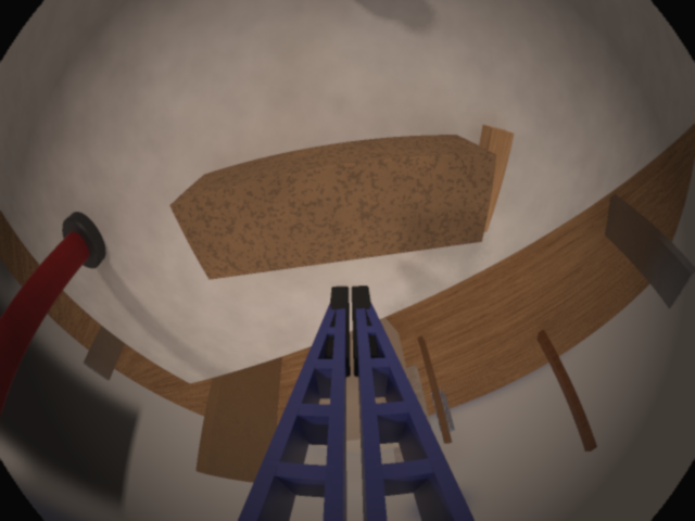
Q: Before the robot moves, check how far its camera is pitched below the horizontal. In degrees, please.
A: 51 deg
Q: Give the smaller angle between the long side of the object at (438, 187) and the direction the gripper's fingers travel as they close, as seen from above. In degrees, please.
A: 6 deg
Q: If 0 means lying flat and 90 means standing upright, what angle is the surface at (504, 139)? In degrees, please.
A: 0 deg
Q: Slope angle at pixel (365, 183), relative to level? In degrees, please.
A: 0 deg
